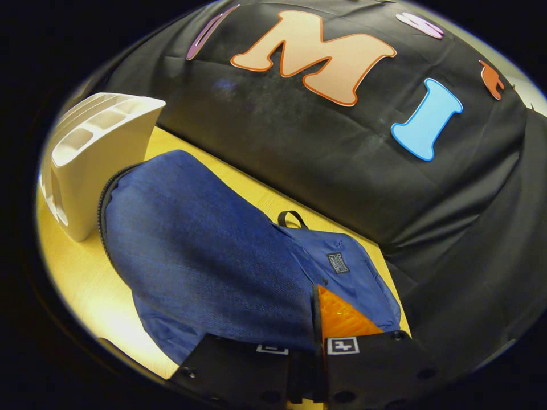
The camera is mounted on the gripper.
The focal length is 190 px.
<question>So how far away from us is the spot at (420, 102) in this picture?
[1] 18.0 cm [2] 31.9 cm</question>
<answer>2</answer>
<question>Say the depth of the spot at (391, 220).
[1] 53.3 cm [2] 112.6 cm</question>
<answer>1</answer>
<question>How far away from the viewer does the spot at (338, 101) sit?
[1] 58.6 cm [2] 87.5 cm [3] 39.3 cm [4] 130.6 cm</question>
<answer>3</answer>
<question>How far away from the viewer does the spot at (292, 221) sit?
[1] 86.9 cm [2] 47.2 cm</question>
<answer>2</answer>
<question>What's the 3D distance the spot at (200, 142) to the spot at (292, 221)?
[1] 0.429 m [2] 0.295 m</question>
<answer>1</answer>
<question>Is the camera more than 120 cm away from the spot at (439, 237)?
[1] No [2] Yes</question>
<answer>1</answer>
